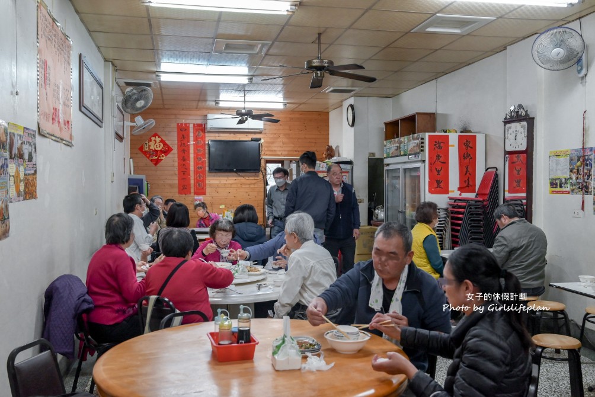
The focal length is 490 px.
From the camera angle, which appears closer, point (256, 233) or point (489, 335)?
point (489, 335)

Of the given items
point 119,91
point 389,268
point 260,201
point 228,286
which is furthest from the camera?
point 260,201

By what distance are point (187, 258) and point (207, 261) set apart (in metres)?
1.24

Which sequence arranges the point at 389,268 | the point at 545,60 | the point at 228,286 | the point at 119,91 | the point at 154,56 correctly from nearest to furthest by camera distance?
the point at 389,268, the point at 228,286, the point at 545,60, the point at 154,56, the point at 119,91

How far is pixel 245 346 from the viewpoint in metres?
2.11

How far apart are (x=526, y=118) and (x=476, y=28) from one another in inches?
48.0

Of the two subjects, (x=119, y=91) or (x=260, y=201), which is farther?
(x=260, y=201)

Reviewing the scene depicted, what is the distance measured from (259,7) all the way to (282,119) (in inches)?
270

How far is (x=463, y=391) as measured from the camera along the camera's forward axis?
5.69ft

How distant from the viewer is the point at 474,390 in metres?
1.72

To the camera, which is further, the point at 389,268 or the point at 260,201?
the point at 260,201

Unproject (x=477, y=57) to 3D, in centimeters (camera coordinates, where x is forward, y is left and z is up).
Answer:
(688, -252, 196)

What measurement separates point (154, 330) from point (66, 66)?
2.46 m

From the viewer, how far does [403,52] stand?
21.6ft

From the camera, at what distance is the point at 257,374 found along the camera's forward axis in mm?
1960

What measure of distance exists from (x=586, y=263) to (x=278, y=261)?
322cm

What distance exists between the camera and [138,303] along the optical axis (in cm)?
333

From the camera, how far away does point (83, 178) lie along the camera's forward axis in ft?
16.5

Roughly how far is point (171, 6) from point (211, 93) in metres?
4.50

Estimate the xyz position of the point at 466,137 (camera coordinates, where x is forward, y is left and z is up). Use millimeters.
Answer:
(6902, -2367, 850)

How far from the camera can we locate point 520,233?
4.91 m

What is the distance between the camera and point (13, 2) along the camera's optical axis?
282 cm

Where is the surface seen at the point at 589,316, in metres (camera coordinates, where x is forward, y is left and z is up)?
(5.01, -2.97, -1.19)
